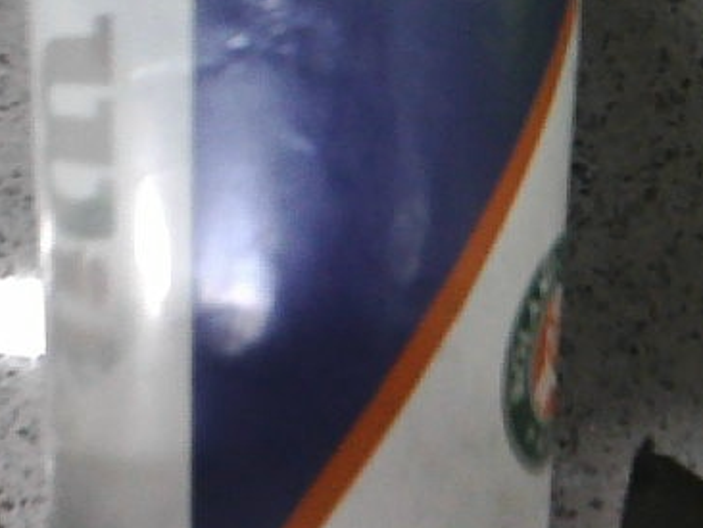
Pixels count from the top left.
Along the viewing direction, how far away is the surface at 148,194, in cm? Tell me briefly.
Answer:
It's 8.3 cm away.
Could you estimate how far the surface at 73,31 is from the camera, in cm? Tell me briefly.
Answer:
The surface at 73,31 sits about 8.4 cm away.
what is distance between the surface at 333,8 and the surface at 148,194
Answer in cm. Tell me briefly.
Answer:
Roughly 2.3 cm in a straight line.
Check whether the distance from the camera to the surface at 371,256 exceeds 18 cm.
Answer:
no
